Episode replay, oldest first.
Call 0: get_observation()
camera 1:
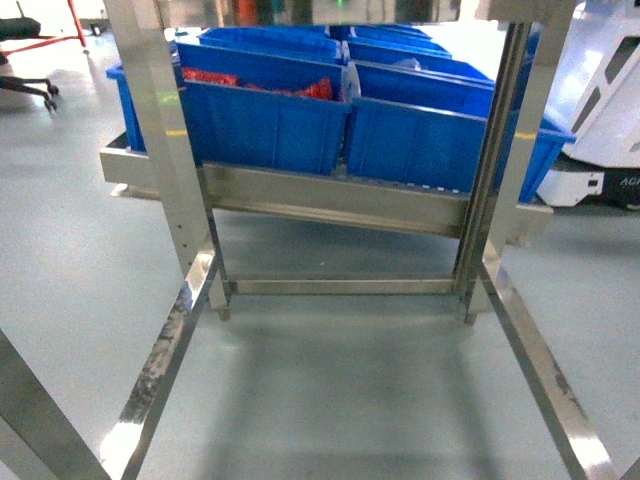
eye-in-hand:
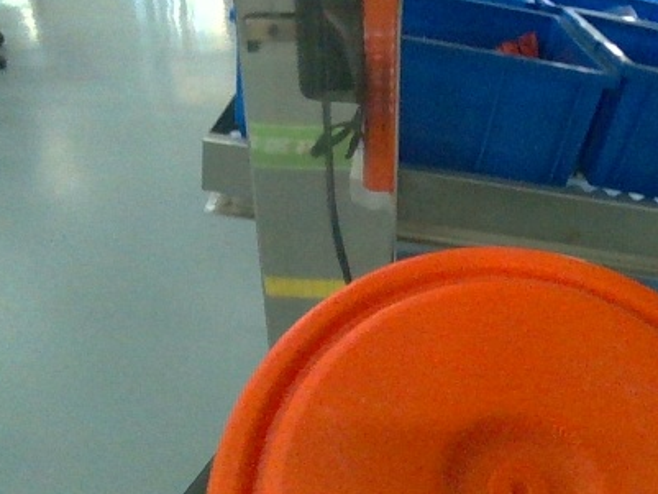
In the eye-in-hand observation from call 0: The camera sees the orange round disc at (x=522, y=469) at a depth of 7.2 cm.
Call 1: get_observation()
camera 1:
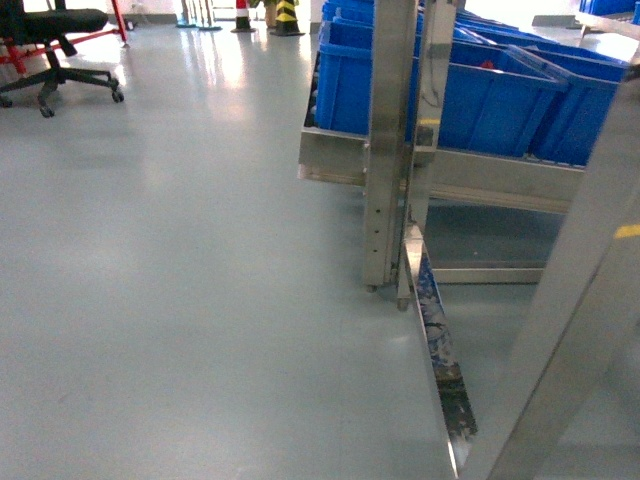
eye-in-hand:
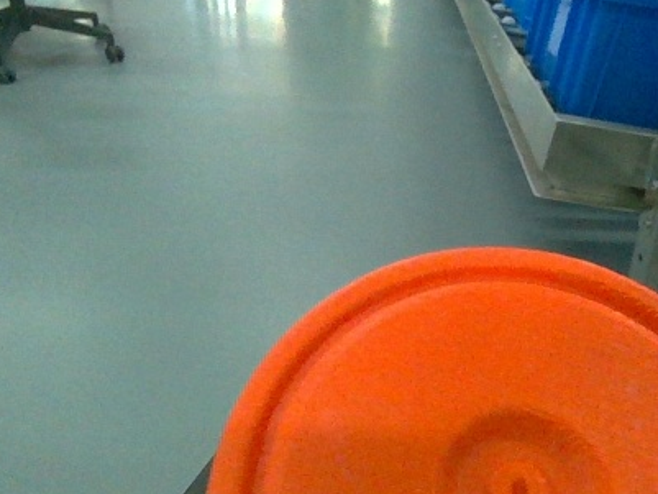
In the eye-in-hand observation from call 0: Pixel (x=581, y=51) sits 89.2 cm from the camera.
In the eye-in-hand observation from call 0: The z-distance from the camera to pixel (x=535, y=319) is 6.8 cm.
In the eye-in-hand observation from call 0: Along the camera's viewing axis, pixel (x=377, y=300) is 7.0 cm out.
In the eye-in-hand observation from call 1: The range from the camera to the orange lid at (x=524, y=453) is 7.2 cm.
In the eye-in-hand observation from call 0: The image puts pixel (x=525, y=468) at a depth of 7.2 cm.
